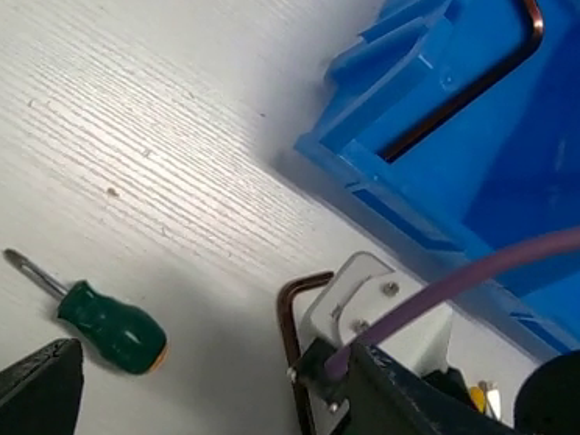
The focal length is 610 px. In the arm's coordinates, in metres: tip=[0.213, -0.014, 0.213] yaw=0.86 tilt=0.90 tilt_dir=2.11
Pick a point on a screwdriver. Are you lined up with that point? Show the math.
Screwdriver: pixel (127, 335)
Going straight down, the gripper lands at: (95, 301)
Gap right in the picture: about 0.016 m
Gap up in the picture: about -0.018 m
Picture right, in the arm's axes = (cos(yaw), sin(yaw)) = (cos(0.86), sin(0.86)) = (0.652, 0.758)
Picture up, in the arm's axes = (-sin(yaw), cos(yaw)) = (-0.758, 0.652)
Move = gap right * picture right + gap up * picture up = 0.016 * (0.652, 0.758) + (-0.018) * (-0.758, 0.652) = (0.024, 0.000) m
Target = tip + move = (0.213, -0.014) + (0.024, 0.000) = (0.237, -0.014) m
Length of the move = sqrt(0.024^2 + 0.000^2) = 0.024 m
Lined up (within 0.02 m)? 0.024 >= 0.02, so no
